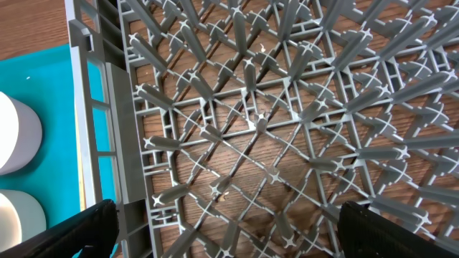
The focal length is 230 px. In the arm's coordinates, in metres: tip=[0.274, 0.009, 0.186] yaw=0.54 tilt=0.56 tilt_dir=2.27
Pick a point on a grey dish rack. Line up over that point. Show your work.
Grey dish rack: at (237, 107)
Where the gripper would land: (243, 175)
Offset right in the image: about -0.008 m
Offset up in the image: about 0.083 m
Image right, in the arm's axes = (cos(yaw), sin(yaw)) = (cos(0.54), sin(0.54)) = (0.858, 0.514)
Image up, in the arm's axes = (-sin(yaw), cos(yaw)) = (-0.514, 0.858)
Move = offset right * image right + offset up * image up = -0.008 * (0.858, 0.514) + 0.083 * (-0.514, 0.858) = (-0.050, 0.067) m
Target = tip + move = (0.274, 0.009) + (-0.050, 0.067) = (0.224, 0.076) m
Distance to move = sqrt((-0.050)^2 + 0.067^2) = 0.084 m
Lined up before the move (within 0.02 m)? 0.084 >= 0.02, so no
